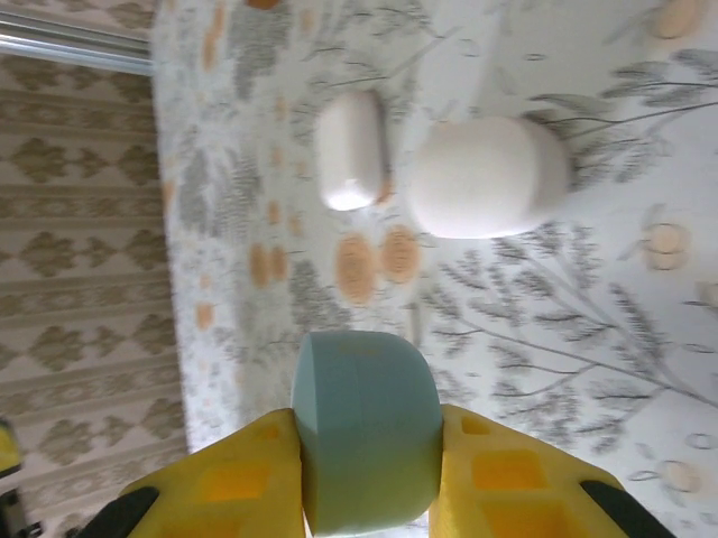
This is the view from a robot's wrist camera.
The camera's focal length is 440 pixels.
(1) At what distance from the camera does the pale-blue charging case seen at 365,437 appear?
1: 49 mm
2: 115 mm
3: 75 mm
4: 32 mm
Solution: 3
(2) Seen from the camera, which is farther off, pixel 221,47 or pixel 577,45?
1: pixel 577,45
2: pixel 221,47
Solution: 2
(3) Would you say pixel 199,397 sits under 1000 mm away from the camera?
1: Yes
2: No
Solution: 1
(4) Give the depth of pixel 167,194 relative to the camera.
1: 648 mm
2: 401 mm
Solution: 1
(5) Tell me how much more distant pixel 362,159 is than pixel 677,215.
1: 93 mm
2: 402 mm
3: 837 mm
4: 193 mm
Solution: 1
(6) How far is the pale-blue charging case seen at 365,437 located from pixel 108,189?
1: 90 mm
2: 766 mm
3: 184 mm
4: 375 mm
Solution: 2
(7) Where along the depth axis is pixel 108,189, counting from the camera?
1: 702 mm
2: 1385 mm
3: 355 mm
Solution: 1
